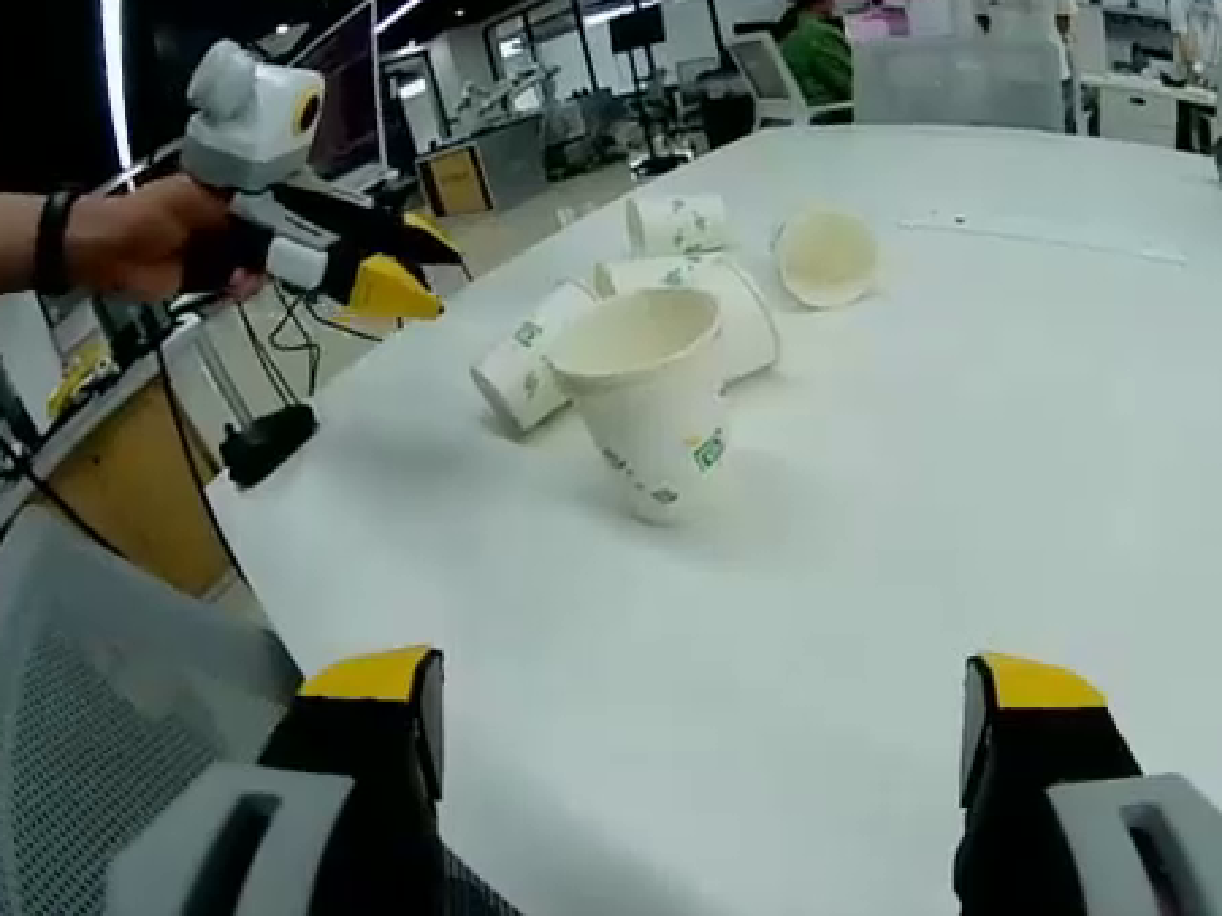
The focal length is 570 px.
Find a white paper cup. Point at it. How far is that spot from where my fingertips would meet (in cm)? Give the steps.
Where the fingertips would meet: pixel (745, 618), depth ≈ 12.8 cm
White paper cup: pixel (657, 459), depth ≈ 23.4 cm
Forward = object depth − fingertip depth = 23.4 − 12.8 = 10.6 cm
Right of the fingertips ≈ -2.8 cm
Down from the fingertips ≈ -2.5 cm
Total distance = √(forward² + right² + down²) = √(10.6² + (-2.8)² + (-2.5)²) = 11.2 cm
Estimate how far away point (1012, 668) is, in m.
0.088
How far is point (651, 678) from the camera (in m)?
0.195
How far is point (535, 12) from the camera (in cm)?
477.6
